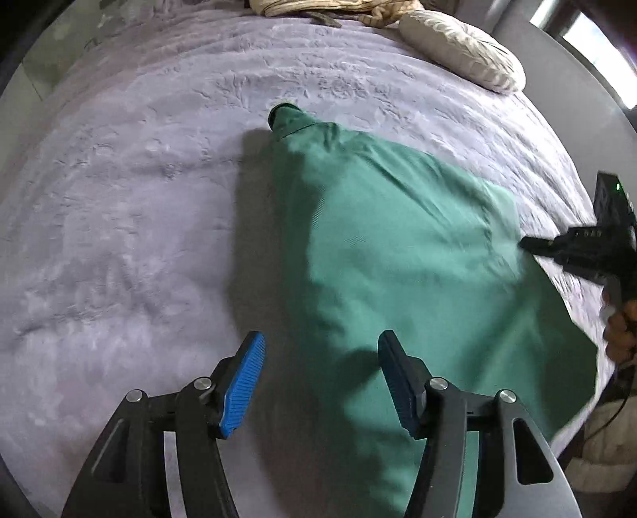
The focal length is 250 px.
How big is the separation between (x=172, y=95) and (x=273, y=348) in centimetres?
34.7

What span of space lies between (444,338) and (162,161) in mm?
298

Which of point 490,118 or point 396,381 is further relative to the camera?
point 490,118

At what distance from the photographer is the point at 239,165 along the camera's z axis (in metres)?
0.20

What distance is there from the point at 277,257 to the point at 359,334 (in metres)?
0.09

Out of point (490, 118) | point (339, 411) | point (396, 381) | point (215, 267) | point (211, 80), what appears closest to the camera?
point (396, 381)

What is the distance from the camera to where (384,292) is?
14.1cm

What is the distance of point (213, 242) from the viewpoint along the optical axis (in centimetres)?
18.0

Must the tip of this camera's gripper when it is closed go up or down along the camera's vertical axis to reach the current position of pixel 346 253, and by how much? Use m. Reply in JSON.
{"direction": "up", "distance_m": 0.044}

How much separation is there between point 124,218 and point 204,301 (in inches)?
4.94

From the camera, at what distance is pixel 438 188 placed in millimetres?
178

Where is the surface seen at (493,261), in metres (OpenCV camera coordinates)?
(0.146, -0.007, 0.168)

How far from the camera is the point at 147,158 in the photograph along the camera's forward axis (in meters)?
0.20

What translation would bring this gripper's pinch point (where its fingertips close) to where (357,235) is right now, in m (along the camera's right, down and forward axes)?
(0.023, -0.056, 0.016)

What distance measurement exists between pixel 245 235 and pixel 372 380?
0.456 ft

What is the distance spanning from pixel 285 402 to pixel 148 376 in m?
0.11

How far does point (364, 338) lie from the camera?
0.13 meters

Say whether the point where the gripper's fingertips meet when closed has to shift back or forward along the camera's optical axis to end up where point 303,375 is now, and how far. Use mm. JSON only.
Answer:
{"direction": "forward", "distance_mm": 31}

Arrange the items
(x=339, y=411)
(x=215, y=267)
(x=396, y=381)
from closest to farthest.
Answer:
(x=396, y=381)
(x=339, y=411)
(x=215, y=267)

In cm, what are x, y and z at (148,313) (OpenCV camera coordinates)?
(-14.2, 3.6, 16.5)

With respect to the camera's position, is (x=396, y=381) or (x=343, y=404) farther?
(x=343, y=404)

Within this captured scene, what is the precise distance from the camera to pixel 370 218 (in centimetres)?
15.2

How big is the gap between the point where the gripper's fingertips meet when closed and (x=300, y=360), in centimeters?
4.7

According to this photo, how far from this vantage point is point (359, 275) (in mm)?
141

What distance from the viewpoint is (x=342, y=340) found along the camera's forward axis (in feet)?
0.42

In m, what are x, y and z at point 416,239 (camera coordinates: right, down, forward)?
(0.065, -0.021, 0.156)
